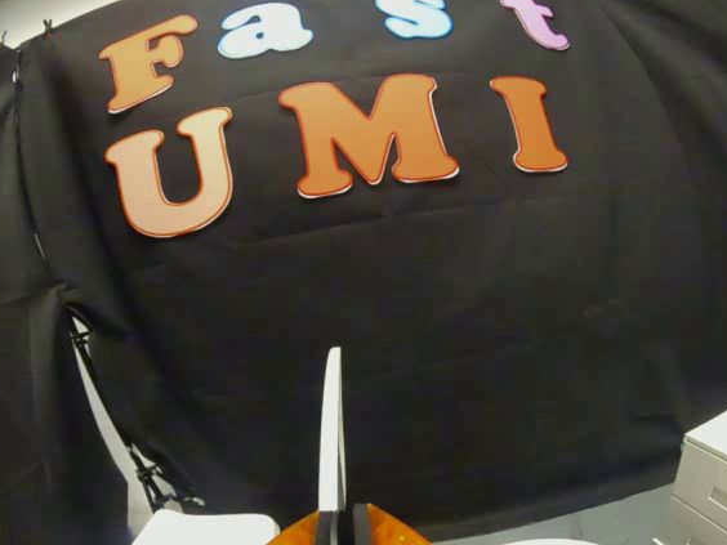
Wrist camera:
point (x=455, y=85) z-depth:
104 cm
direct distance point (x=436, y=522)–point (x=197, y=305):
107 cm
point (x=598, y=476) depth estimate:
111 cm
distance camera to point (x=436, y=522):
112 cm
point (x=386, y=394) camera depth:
107 cm
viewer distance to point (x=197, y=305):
105 cm
